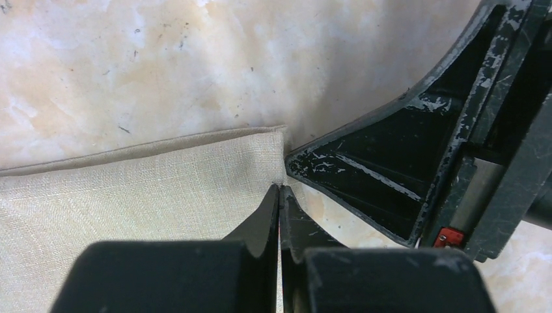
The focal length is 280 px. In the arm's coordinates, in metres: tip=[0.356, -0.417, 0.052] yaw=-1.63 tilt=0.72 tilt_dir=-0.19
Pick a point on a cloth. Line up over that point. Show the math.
Cloth: at (175, 189)
Where the gripper would land: (276, 182)
Offset right in the picture ≈ -0.061 m
Offset up in the picture ≈ -0.004 m
Picture right, in the arm's axes = (cos(yaw), sin(yaw)) = (cos(-1.63), sin(-1.63)) = (-0.059, -0.998)
Picture up, in the arm's axes = (-sin(yaw), cos(yaw)) = (0.998, -0.059)
Move = offset right × picture right + offset up × picture up = -0.061 × (-0.059, -0.998) + (-0.004) × (0.998, -0.059) = (0.000, 0.061) m
Goal = tip + move = (0.356, -0.417) + (0.000, 0.061) = (0.356, -0.356) m
Distance to move = √(0.000² + 0.061²) = 0.061 m
Lined up before the move (within 0.02 m)? 0.061 ≥ 0.02, so no
